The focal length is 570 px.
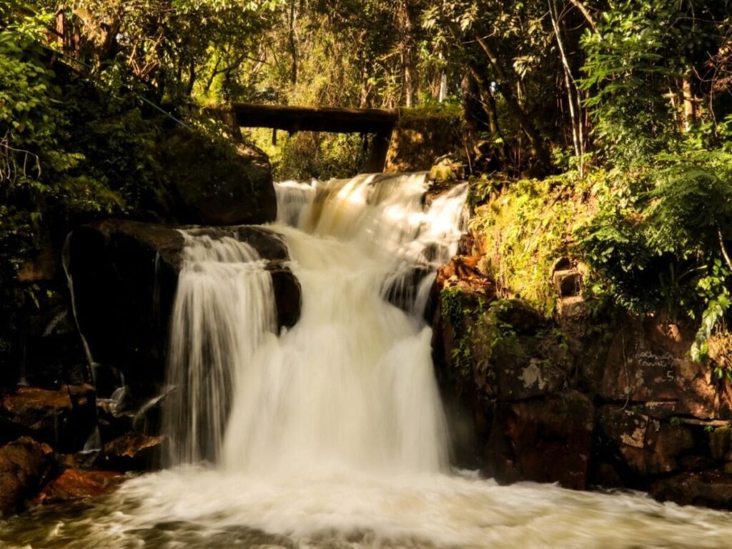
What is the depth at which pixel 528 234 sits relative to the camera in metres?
7.81

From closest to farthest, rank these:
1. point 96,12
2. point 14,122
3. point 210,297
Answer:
point 14,122
point 210,297
point 96,12

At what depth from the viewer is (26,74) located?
7145 millimetres

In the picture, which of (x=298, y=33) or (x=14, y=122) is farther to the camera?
(x=298, y=33)

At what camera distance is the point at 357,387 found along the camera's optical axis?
764cm

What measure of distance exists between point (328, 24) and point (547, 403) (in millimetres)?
12006

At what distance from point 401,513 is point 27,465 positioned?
396 centimetres

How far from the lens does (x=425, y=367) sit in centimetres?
763

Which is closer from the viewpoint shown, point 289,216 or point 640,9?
point 640,9

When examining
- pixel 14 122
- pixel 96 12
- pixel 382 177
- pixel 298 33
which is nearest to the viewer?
pixel 14 122

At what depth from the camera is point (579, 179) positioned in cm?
796

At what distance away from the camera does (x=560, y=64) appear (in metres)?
9.23

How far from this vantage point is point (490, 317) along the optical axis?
700 cm

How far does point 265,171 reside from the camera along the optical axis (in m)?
11.0

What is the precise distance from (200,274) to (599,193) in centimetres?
540

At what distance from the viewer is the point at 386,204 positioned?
11.4 metres

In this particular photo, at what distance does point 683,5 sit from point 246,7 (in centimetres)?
657

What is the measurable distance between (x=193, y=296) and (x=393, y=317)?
284cm

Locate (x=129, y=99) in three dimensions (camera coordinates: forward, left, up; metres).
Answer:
(9.75, 4.05, 2.99)

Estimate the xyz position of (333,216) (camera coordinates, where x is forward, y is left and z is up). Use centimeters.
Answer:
(1215, 69, 123)

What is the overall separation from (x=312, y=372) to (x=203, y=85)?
14036 mm

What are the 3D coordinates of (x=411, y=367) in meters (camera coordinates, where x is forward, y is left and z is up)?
(7.67, -0.61, -1.25)

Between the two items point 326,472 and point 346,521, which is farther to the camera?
point 326,472
